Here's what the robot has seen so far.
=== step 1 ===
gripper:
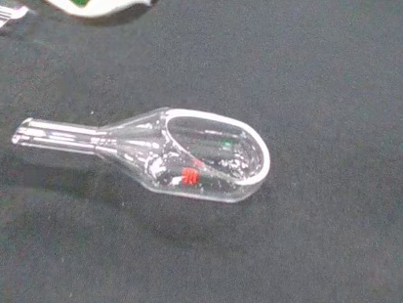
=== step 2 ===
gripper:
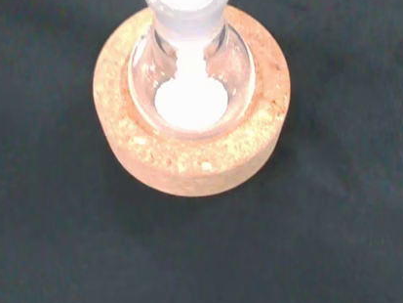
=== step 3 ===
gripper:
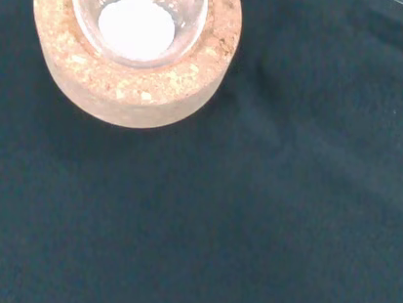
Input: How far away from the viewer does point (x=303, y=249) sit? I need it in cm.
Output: 24.5 centimeters
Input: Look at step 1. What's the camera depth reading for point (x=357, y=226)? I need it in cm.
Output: 25.2 centimeters
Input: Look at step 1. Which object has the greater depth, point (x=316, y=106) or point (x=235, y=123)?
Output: point (x=316, y=106)
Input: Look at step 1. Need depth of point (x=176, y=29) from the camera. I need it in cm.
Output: 32.2 centimeters
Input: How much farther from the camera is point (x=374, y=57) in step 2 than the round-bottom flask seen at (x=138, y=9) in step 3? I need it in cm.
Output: 6.5 centimeters
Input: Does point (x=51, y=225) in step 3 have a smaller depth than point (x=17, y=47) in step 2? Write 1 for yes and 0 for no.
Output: 1
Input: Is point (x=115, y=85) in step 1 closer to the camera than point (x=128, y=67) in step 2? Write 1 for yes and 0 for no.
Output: 0
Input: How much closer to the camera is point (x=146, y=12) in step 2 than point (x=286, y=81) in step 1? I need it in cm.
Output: 5.5 centimeters
